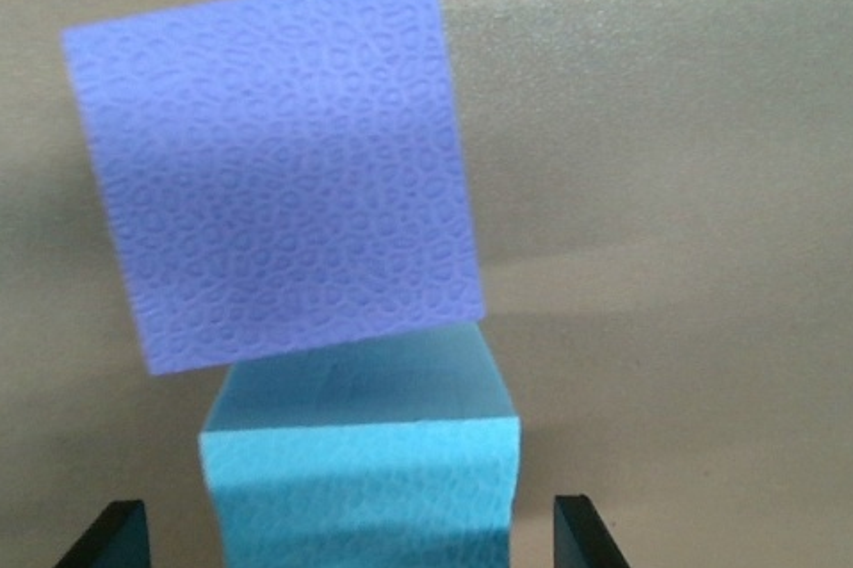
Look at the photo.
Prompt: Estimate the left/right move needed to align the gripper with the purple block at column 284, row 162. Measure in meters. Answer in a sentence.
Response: Lining my fingers up with the purple block at column 284, row 162 takes a sideways move of 0.007 meters left.

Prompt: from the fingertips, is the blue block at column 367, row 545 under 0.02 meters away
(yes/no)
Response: No.

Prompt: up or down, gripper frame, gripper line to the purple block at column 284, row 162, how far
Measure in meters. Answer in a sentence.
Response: In the gripper's frame, the purple block at column 284, row 162 sits relative to its pointing line, up or down, at 0.081 meters up.

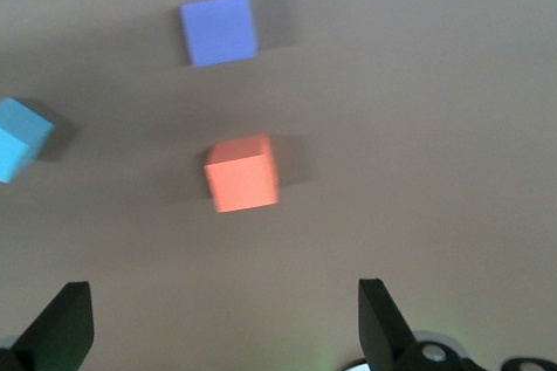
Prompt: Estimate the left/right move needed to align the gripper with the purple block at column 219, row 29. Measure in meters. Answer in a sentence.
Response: Lining my fingers up with the purple block at column 219, row 29 takes a sideways move of 0.021 meters left.

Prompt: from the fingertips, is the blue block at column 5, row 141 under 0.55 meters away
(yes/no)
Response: Yes.

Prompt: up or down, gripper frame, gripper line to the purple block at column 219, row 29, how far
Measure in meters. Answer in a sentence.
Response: In the gripper's frame, the purple block at column 219, row 29 sits relative to its pointing line, up or down, at 0.116 meters up.

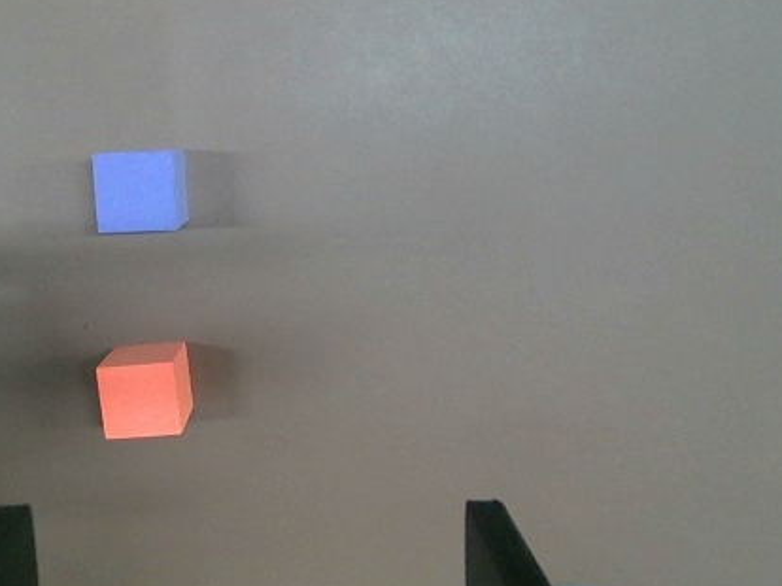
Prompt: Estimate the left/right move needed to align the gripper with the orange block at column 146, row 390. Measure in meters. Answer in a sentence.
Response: Lining my fingers up with the orange block at column 146, row 390 takes a sideways move of 0.106 meters left.

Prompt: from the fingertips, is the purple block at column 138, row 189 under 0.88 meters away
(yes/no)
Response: Yes.

